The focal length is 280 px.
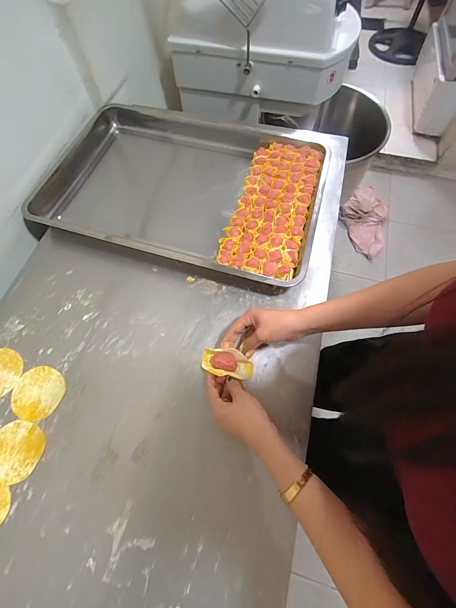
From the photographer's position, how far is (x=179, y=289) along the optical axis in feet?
1.77

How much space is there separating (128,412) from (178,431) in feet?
0.28

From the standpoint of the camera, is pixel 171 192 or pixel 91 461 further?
pixel 171 192

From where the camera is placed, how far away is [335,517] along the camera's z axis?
0.32 meters

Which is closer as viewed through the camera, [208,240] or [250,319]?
[250,319]

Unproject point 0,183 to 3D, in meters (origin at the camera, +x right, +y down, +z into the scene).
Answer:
(-0.444, -0.237, 0.518)

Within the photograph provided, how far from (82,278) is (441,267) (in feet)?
1.94

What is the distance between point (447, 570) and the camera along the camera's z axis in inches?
6.93

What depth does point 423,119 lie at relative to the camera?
4.796 feet

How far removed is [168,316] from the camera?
517 mm

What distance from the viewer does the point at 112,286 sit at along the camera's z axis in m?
0.54

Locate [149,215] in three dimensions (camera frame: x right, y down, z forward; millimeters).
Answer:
(-174, -199, 597)

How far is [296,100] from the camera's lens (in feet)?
2.62

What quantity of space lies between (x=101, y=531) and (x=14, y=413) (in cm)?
22.4

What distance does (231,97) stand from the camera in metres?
0.83

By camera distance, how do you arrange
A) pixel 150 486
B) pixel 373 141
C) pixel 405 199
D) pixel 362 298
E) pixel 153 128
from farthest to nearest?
pixel 405 199 > pixel 373 141 > pixel 153 128 > pixel 150 486 > pixel 362 298

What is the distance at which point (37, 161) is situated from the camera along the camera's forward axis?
577 mm

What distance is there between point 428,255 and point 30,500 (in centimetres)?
172.6

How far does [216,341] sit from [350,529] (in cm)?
28.8

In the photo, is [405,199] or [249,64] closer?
[249,64]

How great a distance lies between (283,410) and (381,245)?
1.30 m

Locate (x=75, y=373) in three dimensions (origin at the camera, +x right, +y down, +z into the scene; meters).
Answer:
(-0.260, 0.114, 0.485)

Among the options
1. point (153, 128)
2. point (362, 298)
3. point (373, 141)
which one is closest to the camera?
point (362, 298)
